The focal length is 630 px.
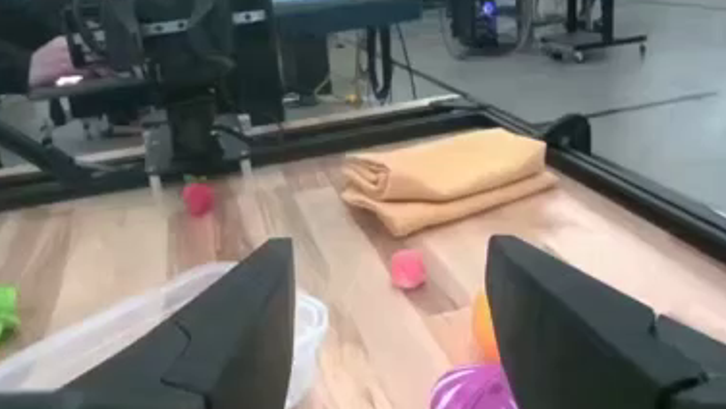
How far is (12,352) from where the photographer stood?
44.6cm

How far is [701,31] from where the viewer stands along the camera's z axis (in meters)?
4.949

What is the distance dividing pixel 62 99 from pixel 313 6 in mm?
474

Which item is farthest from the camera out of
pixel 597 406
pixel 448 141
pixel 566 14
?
pixel 566 14

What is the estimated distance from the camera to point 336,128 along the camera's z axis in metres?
0.844

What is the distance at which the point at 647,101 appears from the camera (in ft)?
12.309

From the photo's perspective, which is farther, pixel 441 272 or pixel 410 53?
pixel 410 53

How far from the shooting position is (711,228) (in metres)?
0.489

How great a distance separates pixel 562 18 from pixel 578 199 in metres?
4.576

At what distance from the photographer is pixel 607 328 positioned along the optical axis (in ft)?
0.241

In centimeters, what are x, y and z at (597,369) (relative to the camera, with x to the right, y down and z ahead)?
(2.6, 1.8, 7.3)

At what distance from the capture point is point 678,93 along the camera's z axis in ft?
12.254

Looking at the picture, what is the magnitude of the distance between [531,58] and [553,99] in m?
1.116

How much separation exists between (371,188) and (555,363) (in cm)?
49.7

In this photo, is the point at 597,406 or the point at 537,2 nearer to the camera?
the point at 597,406

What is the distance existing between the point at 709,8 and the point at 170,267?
593.1 centimetres

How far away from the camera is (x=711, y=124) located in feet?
11.104

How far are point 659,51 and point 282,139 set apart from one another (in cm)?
452.7

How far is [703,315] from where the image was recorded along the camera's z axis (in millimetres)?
421

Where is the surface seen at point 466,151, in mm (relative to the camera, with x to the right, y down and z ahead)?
(104, -55, 640)

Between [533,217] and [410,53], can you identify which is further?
[410,53]

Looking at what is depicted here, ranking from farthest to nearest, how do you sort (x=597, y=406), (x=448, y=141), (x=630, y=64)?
(x=630, y=64) > (x=448, y=141) > (x=597, y=406)

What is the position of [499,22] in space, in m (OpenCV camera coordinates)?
(1.026, -1.386, 4.710)
